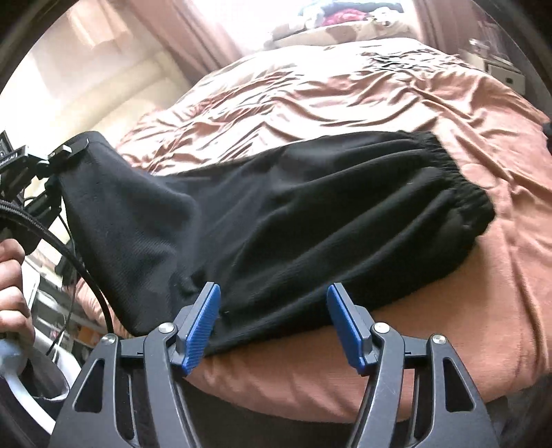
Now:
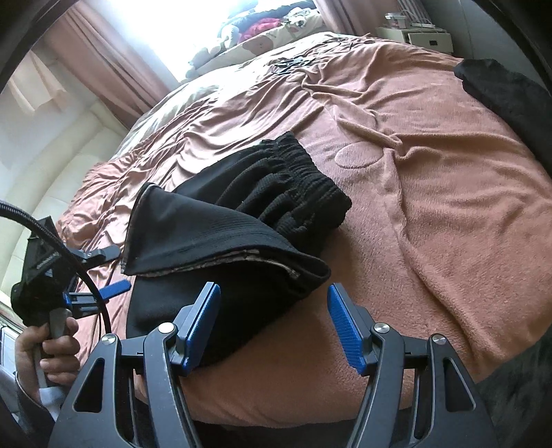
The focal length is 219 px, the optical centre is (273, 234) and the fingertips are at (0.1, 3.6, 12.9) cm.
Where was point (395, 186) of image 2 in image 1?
[511, 215]
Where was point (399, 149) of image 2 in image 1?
[510, 184]
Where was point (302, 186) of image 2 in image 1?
[463, 190]
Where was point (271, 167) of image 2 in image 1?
[429, 161]
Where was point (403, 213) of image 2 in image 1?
[516, 239]
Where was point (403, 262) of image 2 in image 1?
[514, 277]
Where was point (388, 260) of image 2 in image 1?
[504, 273]
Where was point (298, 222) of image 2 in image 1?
[463, 220]
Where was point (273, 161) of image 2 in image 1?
[431, 156]
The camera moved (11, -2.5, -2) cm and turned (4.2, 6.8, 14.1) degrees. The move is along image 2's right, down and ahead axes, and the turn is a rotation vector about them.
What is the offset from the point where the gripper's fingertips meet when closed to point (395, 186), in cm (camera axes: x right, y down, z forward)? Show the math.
Same point in image 1: (511, 215)
Lens distortion: too large to triangulate
Estimated depth ≈ 16.6 cm
Right of the camera ≈ 10.6 cm
Down from the camera ≈ -4.1 cm
Offset = (right, down, depth) - fingertips = (10.6, -4.1, 16.6) - (0.1, 3.6, 12.9) = (10.5, -7.7, 3.7) cm
Between the fingers? no
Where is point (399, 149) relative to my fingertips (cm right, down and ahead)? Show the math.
Same point in image 1: (510, 184)
Lens distortion: too large to triangulate
Estimated depth ≈ 18.5 cm
Right of the camera ≈ 13.0 cm
Down from the camera ≈ -8.7 cm
Offset = (right, down, depth) - fingertips = (13.0, -8.7, 18.5) - (0.1, 3.6, 12.9) = (12.9, -12.3, 5.6) cm
Between the fingers? no
